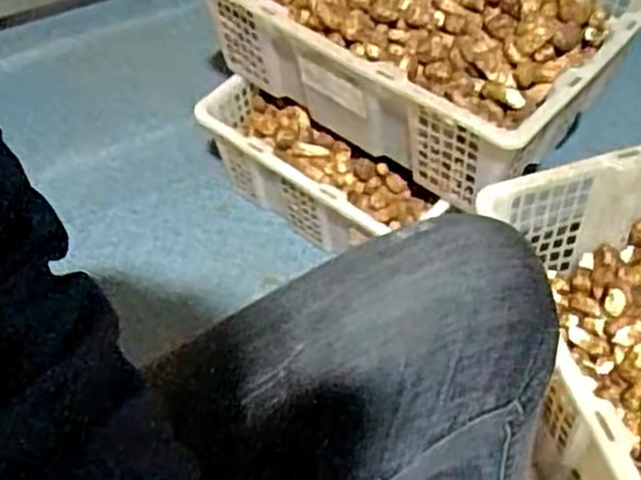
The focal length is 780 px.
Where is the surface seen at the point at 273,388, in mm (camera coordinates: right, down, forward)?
(-26, 85, 446)

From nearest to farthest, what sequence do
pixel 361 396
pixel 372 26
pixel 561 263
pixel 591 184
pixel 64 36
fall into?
pixel 361 396, pixel 591 184, pixel 561 263, pixel 372 26, pixel 64 36

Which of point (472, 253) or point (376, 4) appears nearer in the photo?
point (472, 253)

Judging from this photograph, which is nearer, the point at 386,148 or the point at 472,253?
the point at 472,253

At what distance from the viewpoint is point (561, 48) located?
88.0 cm

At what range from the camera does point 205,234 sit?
111.1 centimetres

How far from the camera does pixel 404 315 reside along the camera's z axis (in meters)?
0.45

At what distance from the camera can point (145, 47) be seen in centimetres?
140.0

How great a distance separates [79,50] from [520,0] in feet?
2.75

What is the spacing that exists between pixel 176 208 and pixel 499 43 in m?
0.53

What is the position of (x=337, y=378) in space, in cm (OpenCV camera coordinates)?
(1.0, 7.9, 44.3)

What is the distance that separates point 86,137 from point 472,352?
0.95 m

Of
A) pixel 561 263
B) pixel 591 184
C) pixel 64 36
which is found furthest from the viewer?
pixel 64 36

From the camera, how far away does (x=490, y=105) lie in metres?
0.84

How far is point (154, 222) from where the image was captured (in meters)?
1.14

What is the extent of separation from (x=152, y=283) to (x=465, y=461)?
629 mm

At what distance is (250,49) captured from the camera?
1003 millimetres

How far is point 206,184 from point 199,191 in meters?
0.01

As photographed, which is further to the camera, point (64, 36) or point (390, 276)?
point (64, 36)

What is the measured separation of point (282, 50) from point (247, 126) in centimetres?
18.6

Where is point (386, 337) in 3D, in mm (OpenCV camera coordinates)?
(38, 56, 449)

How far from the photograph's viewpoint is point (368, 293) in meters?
0.47

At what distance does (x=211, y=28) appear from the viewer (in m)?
1.38
